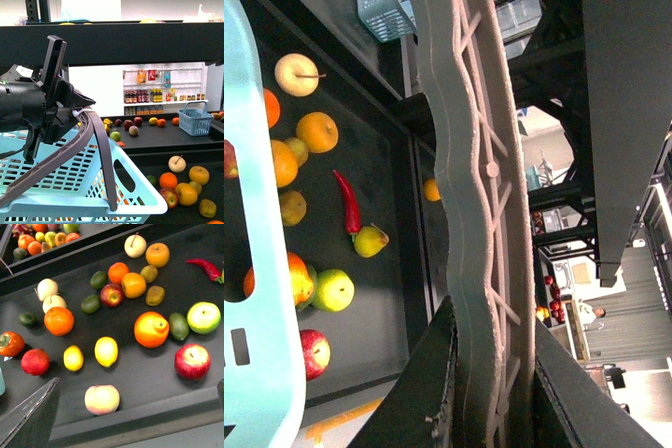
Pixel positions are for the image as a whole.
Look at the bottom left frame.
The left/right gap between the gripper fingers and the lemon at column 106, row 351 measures 5.0 centimeters left.
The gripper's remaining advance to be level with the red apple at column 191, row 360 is 27.6 centimeters.
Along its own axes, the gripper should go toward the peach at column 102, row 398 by 5.2 centimeters left and 26.0 centimeters down.
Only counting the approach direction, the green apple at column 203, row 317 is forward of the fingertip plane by 38.1 centimeters.
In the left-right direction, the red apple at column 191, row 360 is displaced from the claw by 14.7 centimeters right.
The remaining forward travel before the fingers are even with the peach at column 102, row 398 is 23.8 centimeters.
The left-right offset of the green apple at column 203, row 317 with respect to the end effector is 20.0 centimeters right.
